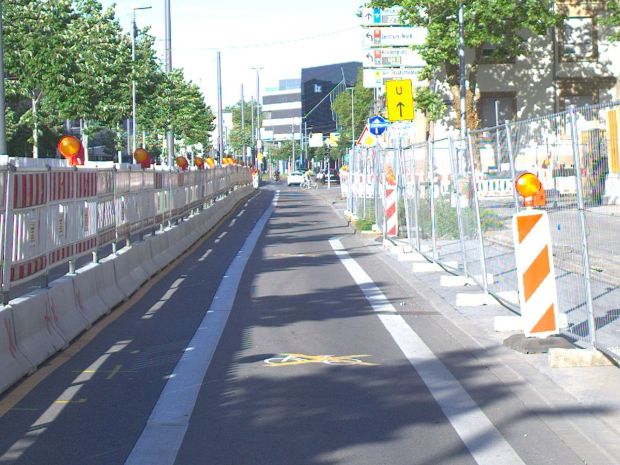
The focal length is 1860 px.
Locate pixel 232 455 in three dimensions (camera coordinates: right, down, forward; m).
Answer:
(-0.42, 1.20, 10.13)

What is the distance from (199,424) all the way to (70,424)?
2.59 ft

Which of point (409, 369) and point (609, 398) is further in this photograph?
point (409, 369)

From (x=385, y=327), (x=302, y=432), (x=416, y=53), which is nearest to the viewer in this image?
(x=302, y=432)

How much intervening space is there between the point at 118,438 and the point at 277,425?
1132mm

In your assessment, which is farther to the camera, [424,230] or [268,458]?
[424,230]

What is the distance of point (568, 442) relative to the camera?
10.8 m

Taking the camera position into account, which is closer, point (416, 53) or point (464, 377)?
point (464, 377)

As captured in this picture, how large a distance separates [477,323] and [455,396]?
6465 millimetres

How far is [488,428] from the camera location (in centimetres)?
1131

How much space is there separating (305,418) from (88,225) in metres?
6.92

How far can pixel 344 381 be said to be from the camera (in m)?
13.7

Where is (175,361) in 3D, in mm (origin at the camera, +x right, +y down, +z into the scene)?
(-1090, 1036, 15093)

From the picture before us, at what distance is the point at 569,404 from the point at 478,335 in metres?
5.43

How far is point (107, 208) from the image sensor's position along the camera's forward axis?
1995cm

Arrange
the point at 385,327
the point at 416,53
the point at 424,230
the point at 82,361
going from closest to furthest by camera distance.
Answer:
1. the point at 82,361
2. the point at 385,327
3. the point at 424,230
4. the point at 416,53

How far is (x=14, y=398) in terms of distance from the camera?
40.4ft

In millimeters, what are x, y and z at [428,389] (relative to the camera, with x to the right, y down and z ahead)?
(840, 1105, 13158)

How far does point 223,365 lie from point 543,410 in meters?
3.36

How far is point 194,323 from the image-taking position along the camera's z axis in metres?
18.9

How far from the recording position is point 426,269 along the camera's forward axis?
29211 millimetres

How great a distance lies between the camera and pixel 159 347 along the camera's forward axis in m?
16.2

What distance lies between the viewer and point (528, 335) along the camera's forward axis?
17656mm
